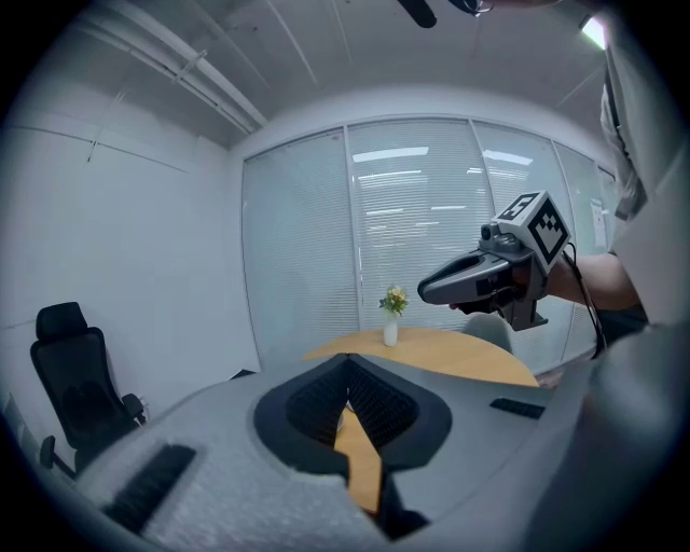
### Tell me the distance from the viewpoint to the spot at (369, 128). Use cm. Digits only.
108.5

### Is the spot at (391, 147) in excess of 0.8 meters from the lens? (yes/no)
yes

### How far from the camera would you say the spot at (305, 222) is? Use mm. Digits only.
1255

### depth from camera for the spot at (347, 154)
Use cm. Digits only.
112.7

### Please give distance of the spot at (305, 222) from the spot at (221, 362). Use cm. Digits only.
150.6

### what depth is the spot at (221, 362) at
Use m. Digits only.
1.190

